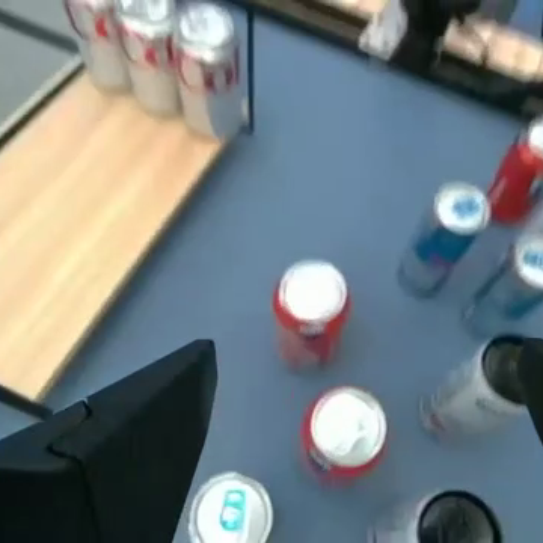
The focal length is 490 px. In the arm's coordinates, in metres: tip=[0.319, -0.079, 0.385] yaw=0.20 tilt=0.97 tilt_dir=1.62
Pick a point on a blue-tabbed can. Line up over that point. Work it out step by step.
Blue-tabbed can: pixel (534, 272)
Going straight down, the gripper lands at: (262, 524)
Error right in the image ≈ 0.221 m
Error up in the image ≈ 0.198 m
Image right, in the arm's axes = (cos(yaw), sin(yaw)) = (cos(0.20), sin(0.20)) = (0.980, 0.199)
Image up, in the arm's axes = (-sin(yaw), cos(yaw)) = (-0.199, 0.980)
Move = error right · image right + error up · image up = 0.221 · (0.980, 0.199) + 0.198 · (-0.199, 0.980) = (0.177, 0.238) m
Target = tip + move = (0.319, -0.079) + (0.177, 0.238) = (0.496, 0.159) m
Length of the move = √(0.177² + 0.238²) = 0.297 m
Already lined up (within 0.02 m)? 0.297 ≥ 0.02, so no
